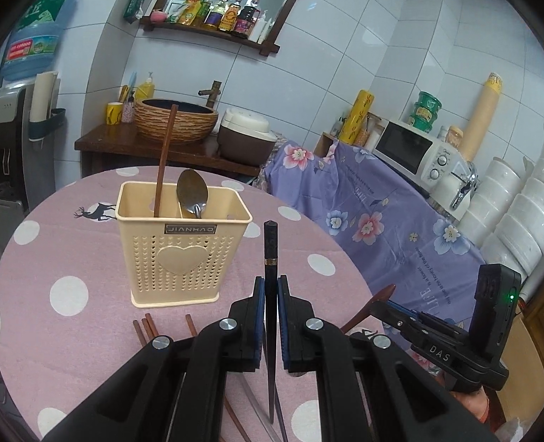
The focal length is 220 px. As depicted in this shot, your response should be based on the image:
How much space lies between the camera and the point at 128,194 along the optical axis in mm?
205

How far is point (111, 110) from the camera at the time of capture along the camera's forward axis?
719 mm

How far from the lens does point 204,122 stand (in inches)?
29.95

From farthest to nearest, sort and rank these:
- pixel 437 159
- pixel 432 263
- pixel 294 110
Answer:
pixel 294 110 → pixel 437 159 → pixel 432 263

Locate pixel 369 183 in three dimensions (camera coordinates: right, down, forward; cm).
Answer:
(46.1, -17.7, 94.7)

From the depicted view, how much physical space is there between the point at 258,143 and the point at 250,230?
1.365 feet

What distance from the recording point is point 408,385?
0.044 m

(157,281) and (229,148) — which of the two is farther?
(229,148)

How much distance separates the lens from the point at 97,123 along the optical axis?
684 millimetres

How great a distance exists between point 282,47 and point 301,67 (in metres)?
0.167

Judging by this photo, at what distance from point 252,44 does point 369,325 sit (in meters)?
1.240

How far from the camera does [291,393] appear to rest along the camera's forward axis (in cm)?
21.6

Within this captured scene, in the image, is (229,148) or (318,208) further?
(318,208)

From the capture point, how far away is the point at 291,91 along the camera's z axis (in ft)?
3.667

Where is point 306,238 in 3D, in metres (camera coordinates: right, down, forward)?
(0.088, 0.044, 0.543)

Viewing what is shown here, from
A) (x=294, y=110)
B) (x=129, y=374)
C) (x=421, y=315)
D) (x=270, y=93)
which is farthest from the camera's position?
(x=294, y=110)

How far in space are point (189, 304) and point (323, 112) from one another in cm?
134.4

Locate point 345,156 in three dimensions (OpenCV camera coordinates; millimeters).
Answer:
(404, -358, 1114)

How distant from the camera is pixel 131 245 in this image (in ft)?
0.586

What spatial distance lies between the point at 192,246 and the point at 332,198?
945mm

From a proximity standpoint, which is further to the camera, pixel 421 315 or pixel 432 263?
pixel 432 263

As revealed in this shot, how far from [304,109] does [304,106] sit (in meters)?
0.021

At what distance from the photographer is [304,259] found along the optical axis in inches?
18.55
